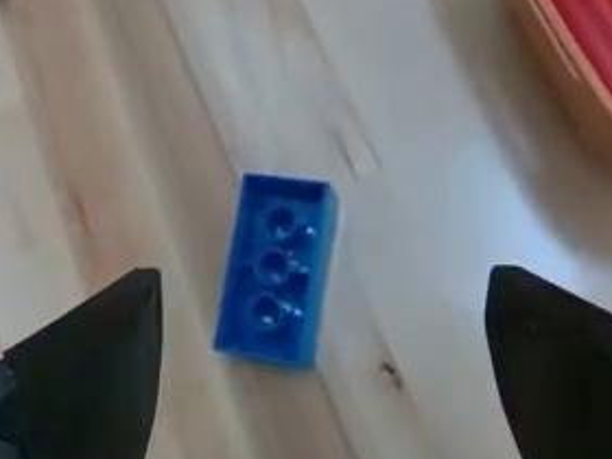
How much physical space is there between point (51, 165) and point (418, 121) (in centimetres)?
15.8

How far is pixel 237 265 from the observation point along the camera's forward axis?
255mm

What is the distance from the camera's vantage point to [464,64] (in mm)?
270

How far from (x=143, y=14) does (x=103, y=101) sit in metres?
0.043

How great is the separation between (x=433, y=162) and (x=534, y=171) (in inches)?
1.38

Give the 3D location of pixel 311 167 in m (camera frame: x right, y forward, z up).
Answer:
(0.002, 0.277, 0.025)

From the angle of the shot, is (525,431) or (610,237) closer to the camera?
(525,431)

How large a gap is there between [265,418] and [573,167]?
14.2 centimetres

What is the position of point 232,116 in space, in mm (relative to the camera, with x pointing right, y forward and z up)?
(-31, 288, 46)

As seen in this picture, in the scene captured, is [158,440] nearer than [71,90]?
Yes

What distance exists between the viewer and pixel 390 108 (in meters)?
0.274

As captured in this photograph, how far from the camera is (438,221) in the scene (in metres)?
0.263

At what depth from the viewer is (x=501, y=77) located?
10.49 inches

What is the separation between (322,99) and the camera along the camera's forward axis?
280mm

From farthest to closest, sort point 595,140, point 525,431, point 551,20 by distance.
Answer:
point 595,140 → point 551,20 → point 525,431

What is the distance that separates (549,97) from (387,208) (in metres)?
0.071

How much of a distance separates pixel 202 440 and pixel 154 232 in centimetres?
8.3

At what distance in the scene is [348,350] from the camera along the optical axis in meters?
0.262

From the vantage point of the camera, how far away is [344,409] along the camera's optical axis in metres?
0.259

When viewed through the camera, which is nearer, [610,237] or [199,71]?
[610,237]

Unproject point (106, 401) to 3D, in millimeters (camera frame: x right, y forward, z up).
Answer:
(-22, 79, -19)

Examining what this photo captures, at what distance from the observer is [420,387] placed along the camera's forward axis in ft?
0.835

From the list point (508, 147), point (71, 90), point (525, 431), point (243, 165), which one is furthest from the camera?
point (71, 90)
